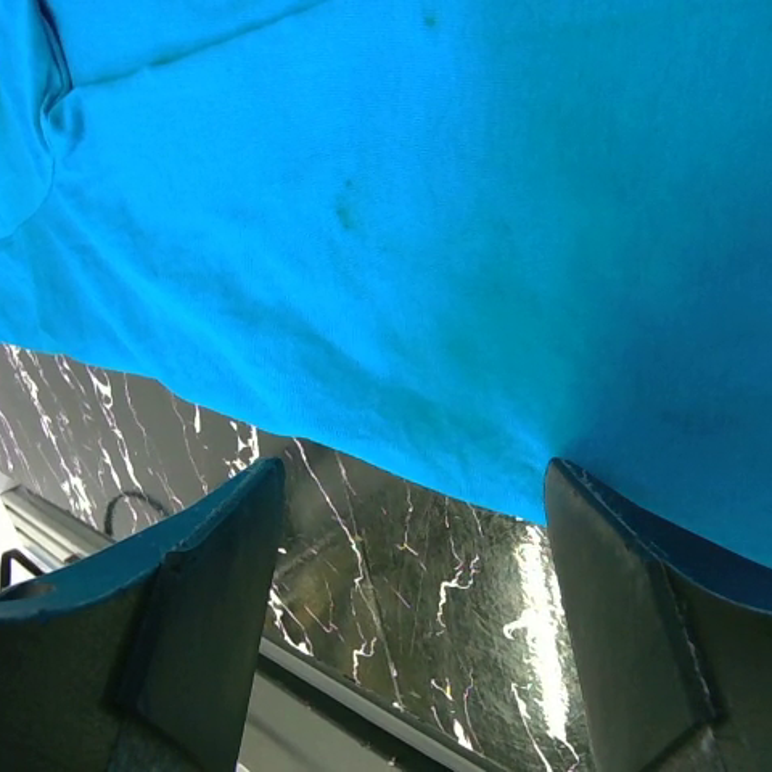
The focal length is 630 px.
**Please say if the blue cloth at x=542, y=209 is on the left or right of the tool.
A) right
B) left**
A

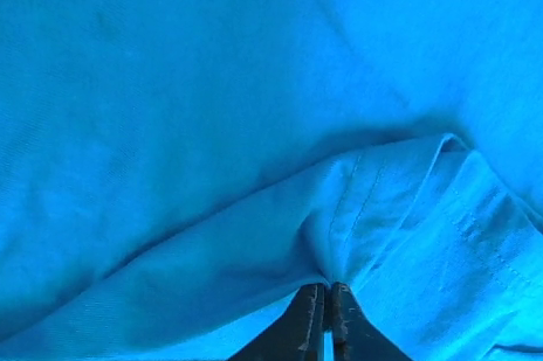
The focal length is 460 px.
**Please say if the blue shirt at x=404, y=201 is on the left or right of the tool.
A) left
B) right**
B

